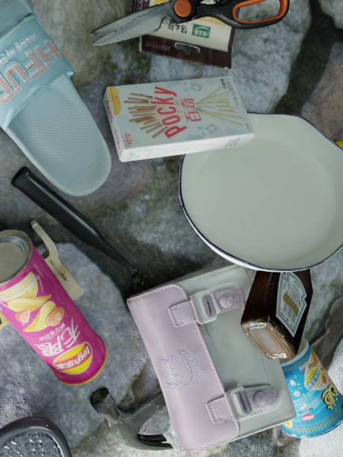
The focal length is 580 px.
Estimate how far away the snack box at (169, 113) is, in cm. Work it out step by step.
Edge pixels: (109, 125), (244, 108)
Actual size parallel to the image plane ~ 15.4 cm
Size in the image = sqrt((244 - 109)**2 + (125 - 108)**2) = 136 px
Distance = focal length * actual size / size in the image = 580 * 15.4 / 136 = 65.7 cm
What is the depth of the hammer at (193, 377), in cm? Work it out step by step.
Edge pixels: (90, 397), (291, 397)
Actual size parallel to the image plane ~ 26.7 cm
Size in the image = 291 - 90 = 201 px
Distance = focal length * actual size / size in the image = 580 * 26.7 / 201 = 77.0 cm
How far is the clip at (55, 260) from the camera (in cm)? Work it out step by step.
Edge pixels: (30, 221), (78, 298)
Actual size parallel to the image plane ~ 10.5 cm
Size in the image = sqrt((78 - 30)**2 + (298 - 221)**2) = 91 px
Distance = focal length * actual size / size in the image = 580 * 10.5 / 91 = 66.9 cm
